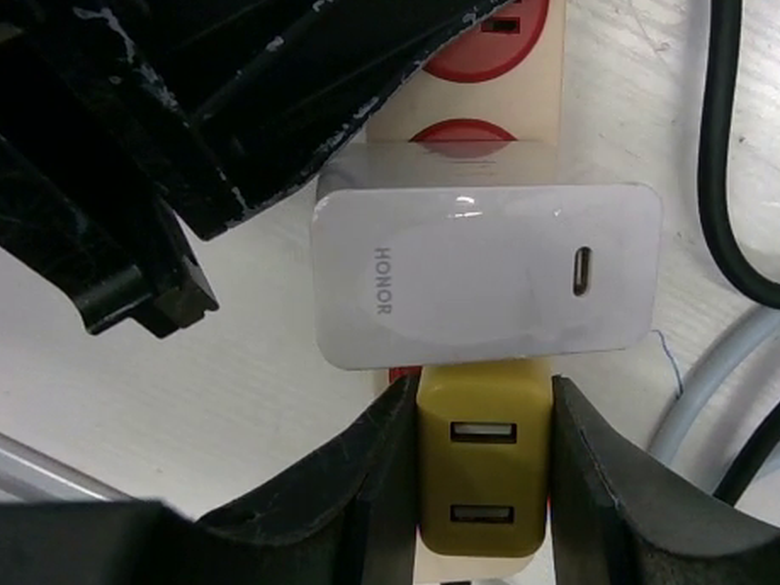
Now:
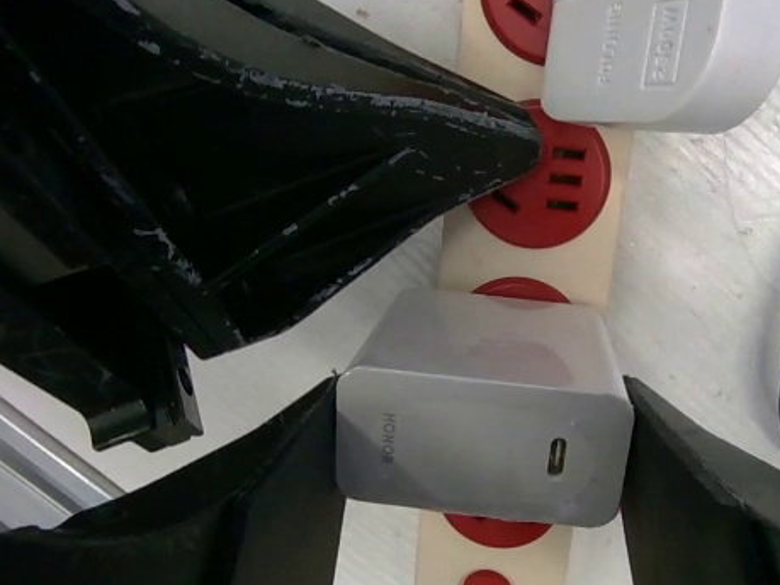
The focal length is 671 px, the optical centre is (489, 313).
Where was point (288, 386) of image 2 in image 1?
[234, 332]
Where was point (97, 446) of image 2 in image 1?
moved
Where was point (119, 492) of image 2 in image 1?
[99, 481]
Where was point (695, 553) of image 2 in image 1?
on the gripper
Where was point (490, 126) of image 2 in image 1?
moved
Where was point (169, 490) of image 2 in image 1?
on the gripper
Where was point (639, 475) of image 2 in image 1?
on the gripper
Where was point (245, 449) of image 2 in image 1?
on the gripper
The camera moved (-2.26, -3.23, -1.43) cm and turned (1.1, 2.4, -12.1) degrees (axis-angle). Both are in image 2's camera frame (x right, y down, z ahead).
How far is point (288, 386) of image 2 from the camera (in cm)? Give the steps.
Same point in image 1: (234, 332)
Lens distortion: small
Without the rotation = (234, 332) rotated by (-1.1, -2.4, 12.1) degrees = (202, 287)
Shift in y = 287 - 386 = -99 px
Pixels from centre = 287 - 313 = -26 px
Depth = (focal length * move down - pixels from centre * move ahead) / shift = (671 * (-3.23) - (-26) * (-1.43)) / (-99) = (-2167.33 - 37.18) / (-99) = -2204.51 / (-99) = 22.3 cm
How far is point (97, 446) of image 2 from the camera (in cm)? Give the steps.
Same point in image 1: it moved, so can't triangulate
Depth: about 11.2 cm
